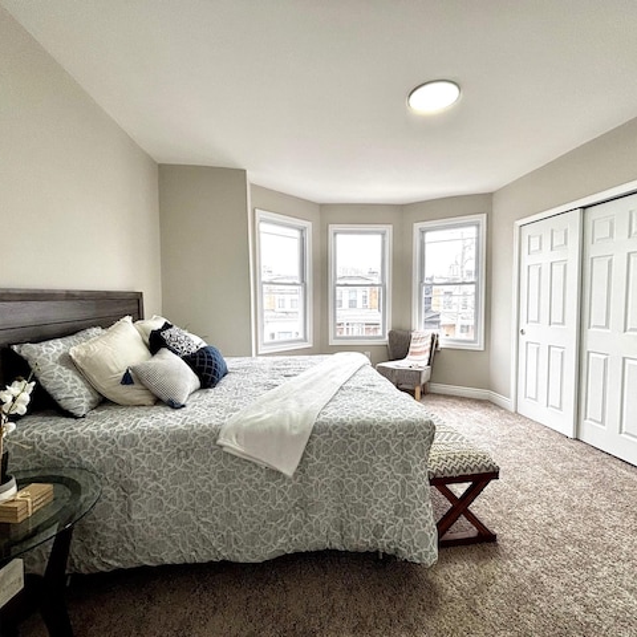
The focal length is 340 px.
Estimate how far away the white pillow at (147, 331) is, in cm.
226.6
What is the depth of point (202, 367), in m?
2.082
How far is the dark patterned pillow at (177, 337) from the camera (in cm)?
214.6
